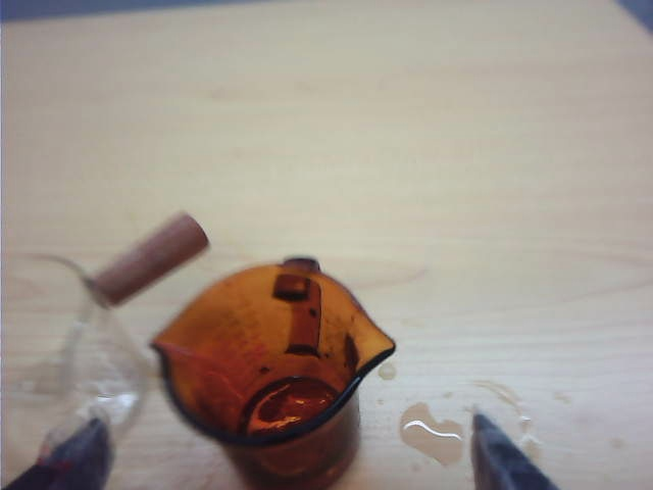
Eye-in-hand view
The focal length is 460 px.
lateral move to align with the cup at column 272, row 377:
left by 0.6 in
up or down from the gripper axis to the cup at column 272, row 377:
down
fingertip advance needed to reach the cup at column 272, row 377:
2.6 in
